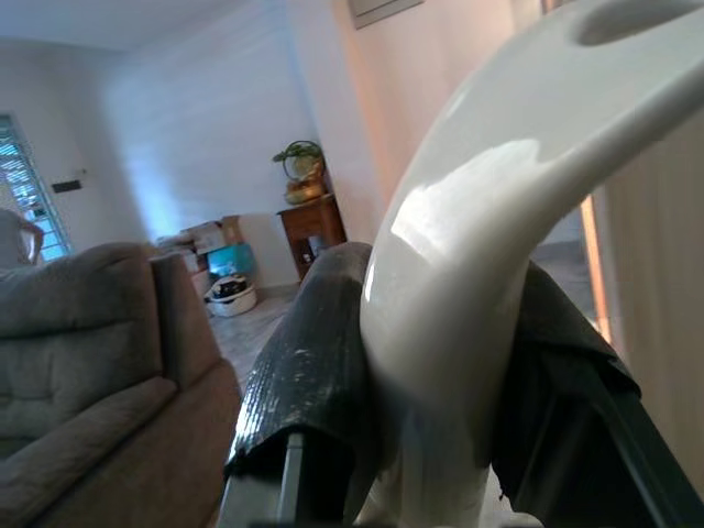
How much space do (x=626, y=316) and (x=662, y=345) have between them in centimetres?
8.6

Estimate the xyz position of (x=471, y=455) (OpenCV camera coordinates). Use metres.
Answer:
(0.018, 0.030, 0.068)

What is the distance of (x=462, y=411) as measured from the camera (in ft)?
0.203

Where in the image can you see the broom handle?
[462,276]

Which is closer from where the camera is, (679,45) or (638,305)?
(679,45)

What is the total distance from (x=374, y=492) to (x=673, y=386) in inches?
40.64

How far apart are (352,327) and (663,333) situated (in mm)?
985

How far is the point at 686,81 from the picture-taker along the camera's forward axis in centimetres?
6.1

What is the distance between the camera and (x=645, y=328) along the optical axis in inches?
33.54

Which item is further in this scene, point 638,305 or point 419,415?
point 638,305

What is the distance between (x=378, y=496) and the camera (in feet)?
0.229

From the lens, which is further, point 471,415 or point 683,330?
point 683,330

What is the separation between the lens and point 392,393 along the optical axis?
0.197 feet

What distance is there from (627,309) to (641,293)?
41 mm

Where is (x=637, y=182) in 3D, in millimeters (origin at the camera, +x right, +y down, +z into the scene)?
(500, -140, 781)

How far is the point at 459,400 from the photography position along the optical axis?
0.199ft

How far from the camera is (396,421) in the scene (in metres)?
0.062

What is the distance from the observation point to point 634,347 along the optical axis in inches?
34.28
